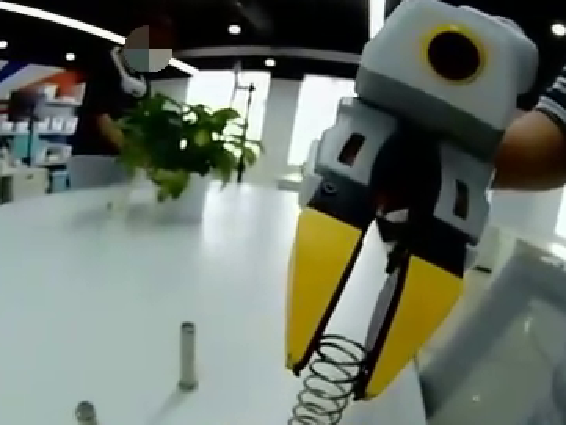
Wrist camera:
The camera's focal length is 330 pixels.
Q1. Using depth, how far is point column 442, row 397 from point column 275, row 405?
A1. Best guess: 17.2 cm.

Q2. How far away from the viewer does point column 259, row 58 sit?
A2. That's 466.4 cm.

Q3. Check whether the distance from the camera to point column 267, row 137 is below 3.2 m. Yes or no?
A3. No

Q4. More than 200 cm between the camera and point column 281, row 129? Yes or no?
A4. Yes

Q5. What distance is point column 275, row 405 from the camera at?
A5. 22.7 cm or so.

